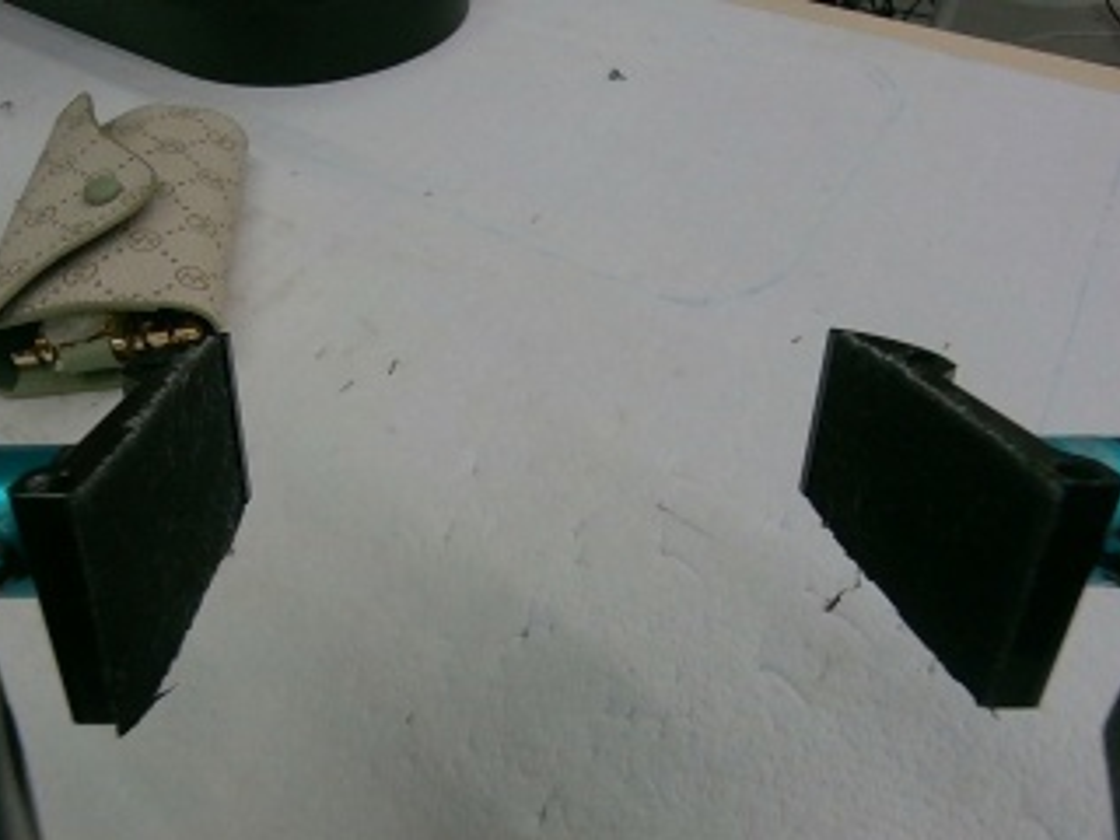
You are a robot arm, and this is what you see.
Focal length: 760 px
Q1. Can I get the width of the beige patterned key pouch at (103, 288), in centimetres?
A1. 5.6 centimetres

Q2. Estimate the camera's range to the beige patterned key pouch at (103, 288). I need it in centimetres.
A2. 18.5 centimetres

